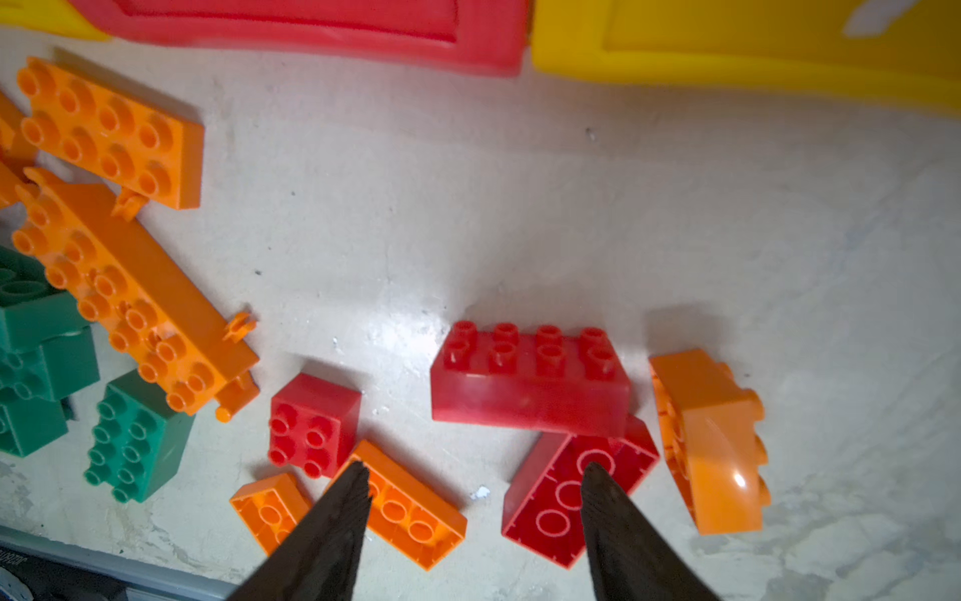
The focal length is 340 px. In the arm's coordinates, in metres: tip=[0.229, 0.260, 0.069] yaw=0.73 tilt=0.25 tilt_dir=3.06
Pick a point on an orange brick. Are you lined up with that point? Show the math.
Orange brick: at (708, 411)
Going straight down, the gripper lands at: (483, 434)
Gap right in the image ~ 0.068 m
Gap up in the image ~ 0.016 m
Image right, in the arm's axes = (cos(yaw), sin(yaw)) = (cos(0.73), sin(0.73)) = (0.745, 0.667)
Image up, in the arm's axes = (-sin(yaw), cos(yaw)) = (-0.667, 0.745)
Move = gap right * image right + gap up * image up = 0.068 * (0.745, 0.667) + 0.016 * (-0.667, 0.745) = (0.040, 0.057) m
Goal = tip + move = (0.229, 0.260) + (0.040, 0.057) = (0.269, 0.317) m
Length of the move = sqrt(0.040**2 + 0.057**2) = 0.070 m
Lined up (within 0.02 m)? 0.070 >= 0.02, so no
